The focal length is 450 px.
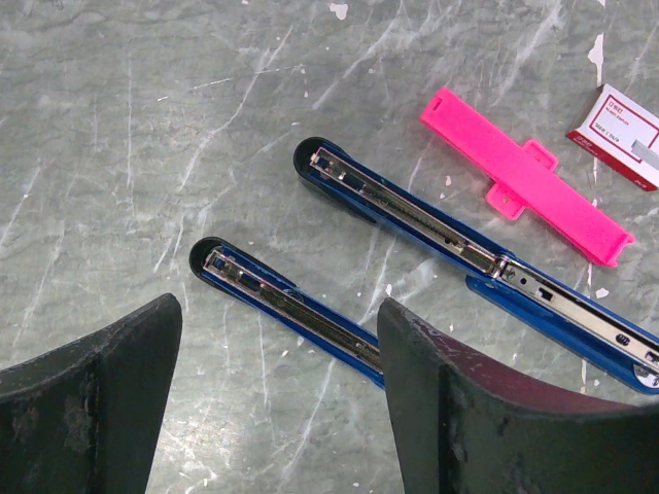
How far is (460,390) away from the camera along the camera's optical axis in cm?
7.7

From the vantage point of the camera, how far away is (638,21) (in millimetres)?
318

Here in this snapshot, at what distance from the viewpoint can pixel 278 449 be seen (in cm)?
28.8

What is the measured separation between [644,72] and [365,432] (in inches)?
12.15

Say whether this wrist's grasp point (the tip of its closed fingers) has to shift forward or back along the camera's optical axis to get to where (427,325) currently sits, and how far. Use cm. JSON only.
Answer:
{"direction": "back", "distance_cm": 2.9}

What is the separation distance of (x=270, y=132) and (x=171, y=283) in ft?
0.39

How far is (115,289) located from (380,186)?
182mm

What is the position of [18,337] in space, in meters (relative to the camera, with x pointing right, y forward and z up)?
(-0.204, 0.275, -0.059)

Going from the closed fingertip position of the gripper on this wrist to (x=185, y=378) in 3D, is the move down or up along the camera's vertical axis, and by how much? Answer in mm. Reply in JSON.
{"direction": "down", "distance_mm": 68}

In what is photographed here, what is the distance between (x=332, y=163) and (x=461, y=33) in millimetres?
134

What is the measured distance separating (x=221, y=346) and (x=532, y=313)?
20.2 centimetres

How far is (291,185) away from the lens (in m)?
0.29

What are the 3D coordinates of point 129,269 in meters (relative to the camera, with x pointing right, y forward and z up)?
(-0.132, 0.282, -0.015)

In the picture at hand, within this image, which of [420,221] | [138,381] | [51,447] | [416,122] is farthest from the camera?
[416,122]

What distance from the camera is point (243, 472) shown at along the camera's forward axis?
11.25 inches

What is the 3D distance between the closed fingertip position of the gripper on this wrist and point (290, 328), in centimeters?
13.5

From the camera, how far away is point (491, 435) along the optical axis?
6.5cm

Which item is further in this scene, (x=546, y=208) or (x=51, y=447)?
(x=546, y=208)

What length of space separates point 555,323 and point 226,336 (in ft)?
0.70

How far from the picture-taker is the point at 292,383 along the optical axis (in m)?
0.29

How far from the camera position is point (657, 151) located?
1.000 feet

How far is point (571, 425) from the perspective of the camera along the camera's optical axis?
47 mm

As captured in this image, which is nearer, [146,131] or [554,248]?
[146,131]

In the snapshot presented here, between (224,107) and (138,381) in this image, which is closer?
(138,381)

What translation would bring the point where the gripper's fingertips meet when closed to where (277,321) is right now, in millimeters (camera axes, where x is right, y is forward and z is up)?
(-17, 141, -30)

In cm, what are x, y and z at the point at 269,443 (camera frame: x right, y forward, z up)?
(-4.0, 28.8, -12.9)

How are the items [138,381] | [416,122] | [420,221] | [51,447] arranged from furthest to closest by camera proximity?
[416,122] → [420,221] → [138,381] → [51,447]
